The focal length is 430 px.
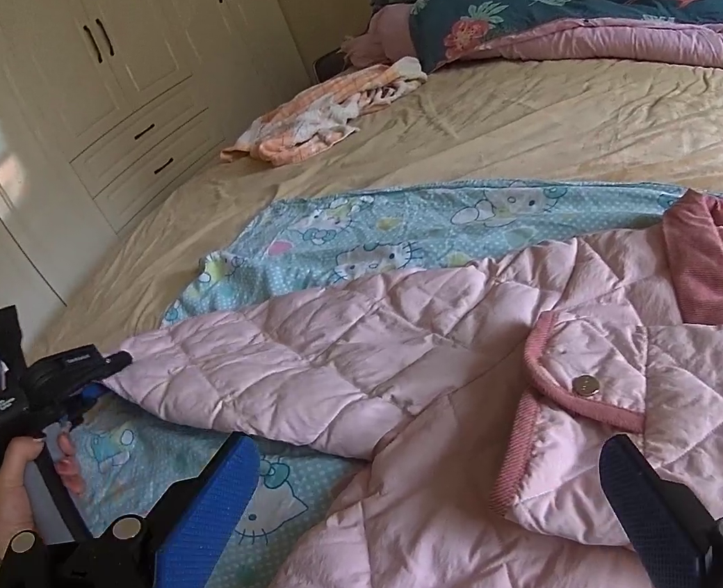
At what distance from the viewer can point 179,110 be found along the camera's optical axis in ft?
6.22

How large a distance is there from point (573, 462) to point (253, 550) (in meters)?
0.23

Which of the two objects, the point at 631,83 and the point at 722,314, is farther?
the point at 631,83

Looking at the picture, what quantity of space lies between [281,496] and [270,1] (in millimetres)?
2757

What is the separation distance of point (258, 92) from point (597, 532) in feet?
8.47

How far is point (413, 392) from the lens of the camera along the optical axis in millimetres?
279

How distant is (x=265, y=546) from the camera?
0.26 m

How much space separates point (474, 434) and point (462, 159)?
0.45 m

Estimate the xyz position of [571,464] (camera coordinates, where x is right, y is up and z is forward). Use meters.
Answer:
(0.106, -0.088, 0.187)

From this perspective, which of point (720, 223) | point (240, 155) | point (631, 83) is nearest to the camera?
point (720, 223)

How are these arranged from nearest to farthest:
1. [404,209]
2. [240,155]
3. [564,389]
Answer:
1. [564,389]
2. [404,209]
3. [240,155]

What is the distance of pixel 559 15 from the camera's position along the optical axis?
31.62 inches

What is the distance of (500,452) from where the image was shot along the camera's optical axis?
229mm

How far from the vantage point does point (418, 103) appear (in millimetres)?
895

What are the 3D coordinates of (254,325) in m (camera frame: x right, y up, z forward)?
(-0.110, -0.030, 0.424)

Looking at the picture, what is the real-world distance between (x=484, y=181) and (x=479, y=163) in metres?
0.09

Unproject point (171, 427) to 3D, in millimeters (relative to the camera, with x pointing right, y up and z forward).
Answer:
(-197, -129, 388)

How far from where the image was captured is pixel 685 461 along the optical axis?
0.15 metres

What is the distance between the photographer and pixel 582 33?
0.78 m

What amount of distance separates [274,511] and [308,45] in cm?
270.1

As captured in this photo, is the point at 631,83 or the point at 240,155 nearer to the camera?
the point at 631,83

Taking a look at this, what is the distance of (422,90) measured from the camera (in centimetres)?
96.9

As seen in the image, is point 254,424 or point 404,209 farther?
point 404,209
